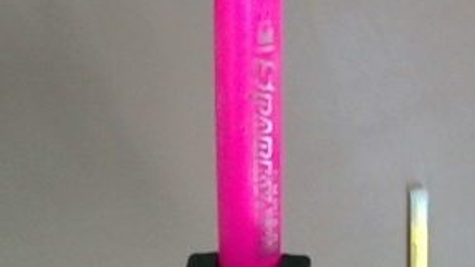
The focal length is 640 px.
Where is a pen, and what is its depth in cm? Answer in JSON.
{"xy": [252, 43], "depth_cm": 13.0}
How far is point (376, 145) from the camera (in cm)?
53.1
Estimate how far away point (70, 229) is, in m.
0.48
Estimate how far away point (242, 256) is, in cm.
14.0
